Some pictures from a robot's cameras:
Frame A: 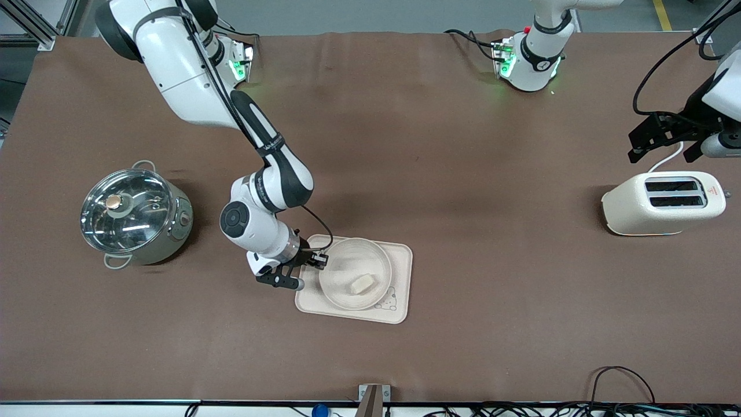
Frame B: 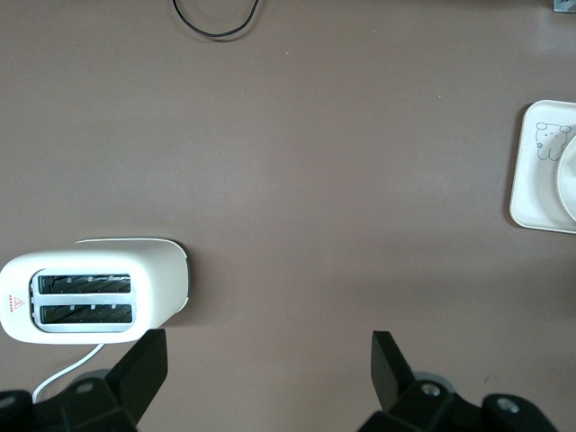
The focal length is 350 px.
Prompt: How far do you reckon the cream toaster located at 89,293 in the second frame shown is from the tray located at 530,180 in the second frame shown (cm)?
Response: 73.7 centimetres.

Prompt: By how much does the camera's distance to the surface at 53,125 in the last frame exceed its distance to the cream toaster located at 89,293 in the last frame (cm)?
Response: 12.5 centimetres.

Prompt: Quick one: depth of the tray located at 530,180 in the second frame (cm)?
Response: 60.5 centimetres.

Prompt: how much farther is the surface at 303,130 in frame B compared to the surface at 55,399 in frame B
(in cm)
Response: 51.1 centimetres.

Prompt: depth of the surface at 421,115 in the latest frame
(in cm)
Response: 61.1 centimetres.

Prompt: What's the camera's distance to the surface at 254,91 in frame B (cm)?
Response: 61.5 centimetres.

